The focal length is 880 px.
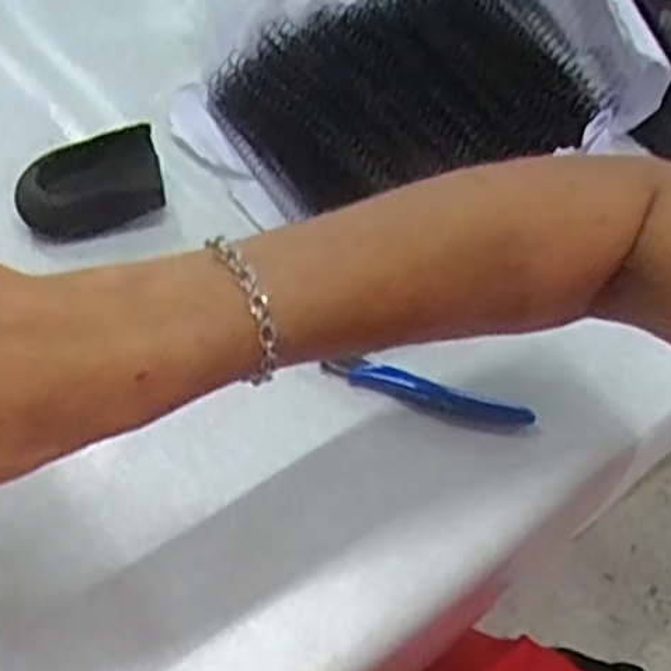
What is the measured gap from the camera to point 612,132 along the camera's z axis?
0.588m

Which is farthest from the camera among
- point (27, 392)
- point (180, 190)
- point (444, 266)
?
point (180, 190)

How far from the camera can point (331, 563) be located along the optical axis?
0.415 metres

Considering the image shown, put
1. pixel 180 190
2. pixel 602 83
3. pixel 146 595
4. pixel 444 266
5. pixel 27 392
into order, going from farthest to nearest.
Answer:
1. pixel 602 83
2. pixel 180 190
3. pixel 146 595
4. pixel 444 266
5. pixel 27 392

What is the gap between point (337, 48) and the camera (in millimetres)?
589

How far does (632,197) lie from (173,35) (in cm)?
39.7

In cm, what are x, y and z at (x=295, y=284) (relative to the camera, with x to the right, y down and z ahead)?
(-1.3, -1.6, 27.9)

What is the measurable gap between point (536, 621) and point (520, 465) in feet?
3.030

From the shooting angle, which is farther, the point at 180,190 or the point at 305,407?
the point at 180,190

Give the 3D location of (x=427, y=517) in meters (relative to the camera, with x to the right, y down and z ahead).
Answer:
(0.045, 0.089, 0.435)

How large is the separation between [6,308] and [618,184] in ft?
0.745

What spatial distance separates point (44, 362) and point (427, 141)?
0.371m

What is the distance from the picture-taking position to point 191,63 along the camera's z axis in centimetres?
60.0

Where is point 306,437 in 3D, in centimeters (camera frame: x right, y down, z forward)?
(-1.5, 5.2, 45.1)

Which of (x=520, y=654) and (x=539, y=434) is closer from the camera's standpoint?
(x=539, y=434)

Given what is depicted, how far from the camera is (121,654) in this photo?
1.244ft

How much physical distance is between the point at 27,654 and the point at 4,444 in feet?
0.601

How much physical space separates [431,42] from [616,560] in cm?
95.9

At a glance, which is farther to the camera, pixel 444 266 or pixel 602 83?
pixel 602 83

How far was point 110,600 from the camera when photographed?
39.3 cm

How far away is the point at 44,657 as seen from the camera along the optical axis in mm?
376

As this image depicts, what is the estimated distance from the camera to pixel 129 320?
253 millimetres

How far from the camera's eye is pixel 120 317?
25.2 cm
